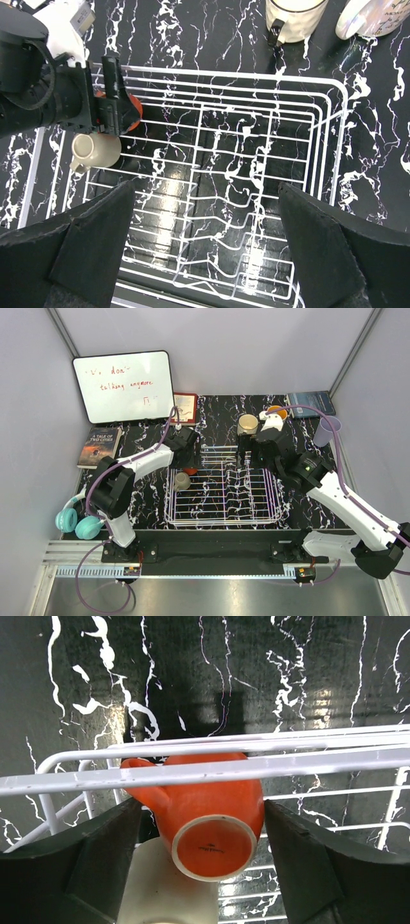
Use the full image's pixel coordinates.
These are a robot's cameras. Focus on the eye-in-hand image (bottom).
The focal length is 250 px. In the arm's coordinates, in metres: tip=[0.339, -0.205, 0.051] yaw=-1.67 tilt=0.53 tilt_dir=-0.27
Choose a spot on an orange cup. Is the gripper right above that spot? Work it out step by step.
Orange cup: at (211, 821)
Spot straight below the gripper: (202, 804)
Offset right in the picture ≈ -0.001 m
Offset up in the picture ≈ 0.016 m (measured in the arm's xy plane; from this camera angle, the point appears below the landing spot)
Picture right, in the arm's axes = (cos(yaw), sin(yaw)) = (cos(-1.67), sin(-1.67)) = (-0.099, -0.995)
Picture up, in the arm's axes = (-sin(yaw), cos(yaw)) = (0.995, -0.099)
Move = offset right × picture right + offset up × picture up = -0.001 × (-0.099, -0.995) + 0.016 × (0.995, -0.099) = (0.016, -0.001) m
Target = tip + move = (0.339, -0.205) + (0.016, -0.001) = (0.355, -0.206) m
Distance to move = √(0.016² + (-0.001)²) = 0.016 m
Lined up (within 0.02 m)? 0.016 < 0.02, so yes
